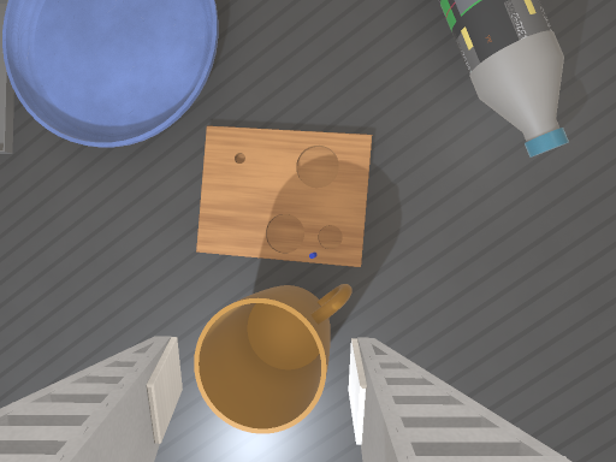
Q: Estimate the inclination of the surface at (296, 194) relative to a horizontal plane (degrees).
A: 0
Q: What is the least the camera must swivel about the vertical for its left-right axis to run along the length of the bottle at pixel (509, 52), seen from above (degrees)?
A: 69
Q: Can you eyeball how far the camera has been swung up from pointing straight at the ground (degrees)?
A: 7
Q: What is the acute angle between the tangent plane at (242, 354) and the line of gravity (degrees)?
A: 4
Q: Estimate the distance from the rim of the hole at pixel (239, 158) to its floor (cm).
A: 0.6
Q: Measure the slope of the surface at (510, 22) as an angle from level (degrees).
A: 10
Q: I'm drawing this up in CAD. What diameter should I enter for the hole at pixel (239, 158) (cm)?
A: 1.1
